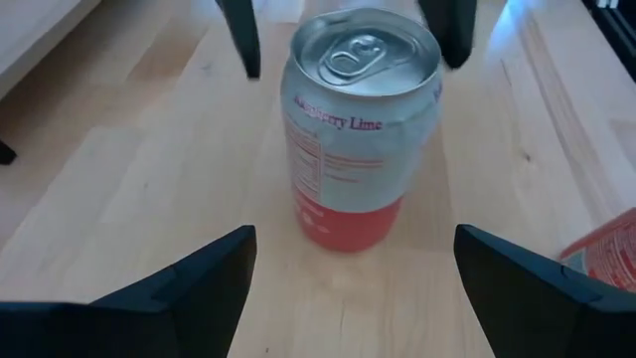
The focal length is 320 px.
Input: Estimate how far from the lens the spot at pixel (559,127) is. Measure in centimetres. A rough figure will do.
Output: That's 26 cm.
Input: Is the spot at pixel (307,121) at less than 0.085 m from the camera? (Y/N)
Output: N
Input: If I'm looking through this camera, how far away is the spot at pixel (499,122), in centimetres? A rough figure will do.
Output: I'd estimate 27 cm.
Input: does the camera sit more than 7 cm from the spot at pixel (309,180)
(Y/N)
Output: Y
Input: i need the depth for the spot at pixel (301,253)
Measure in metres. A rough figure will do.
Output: The camera is 0.20 m from the spot at pixel (301,253).
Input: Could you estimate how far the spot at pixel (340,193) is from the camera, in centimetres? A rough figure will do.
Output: Looks like 14 cm.
